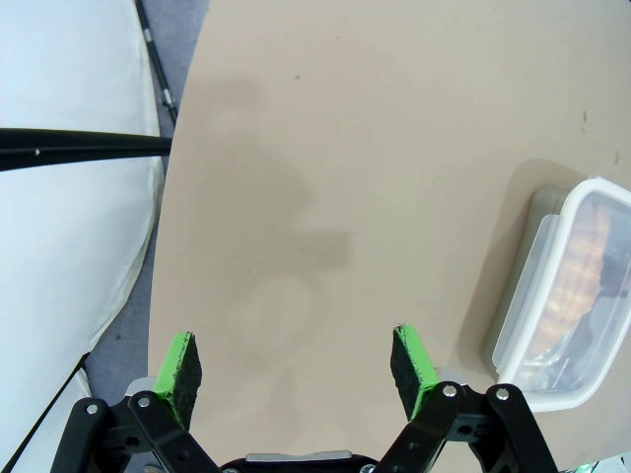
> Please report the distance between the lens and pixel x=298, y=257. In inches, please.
Estimated at 10.2 in.
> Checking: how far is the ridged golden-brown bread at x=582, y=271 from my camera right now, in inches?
Estimated at 10.7 in.
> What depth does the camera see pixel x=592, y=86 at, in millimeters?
Estimated at 229 mm.
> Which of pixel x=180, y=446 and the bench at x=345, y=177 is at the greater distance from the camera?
The bench at x=345, y=177 lies farther out.
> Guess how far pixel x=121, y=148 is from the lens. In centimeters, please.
Roughly 55.3 cm from the viewpoint.
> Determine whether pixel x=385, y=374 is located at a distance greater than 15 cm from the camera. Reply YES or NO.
YES
